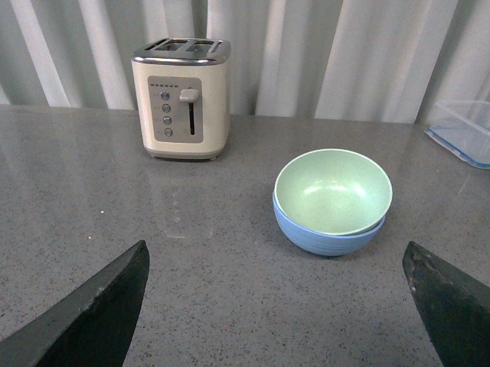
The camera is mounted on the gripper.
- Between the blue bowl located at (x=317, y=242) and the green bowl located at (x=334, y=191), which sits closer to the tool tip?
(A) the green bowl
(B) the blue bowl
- B
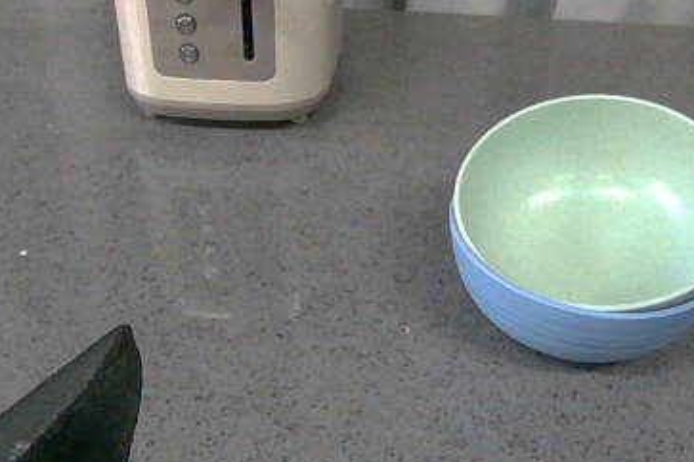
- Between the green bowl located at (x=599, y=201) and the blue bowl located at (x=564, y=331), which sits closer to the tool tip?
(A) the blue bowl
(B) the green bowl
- A
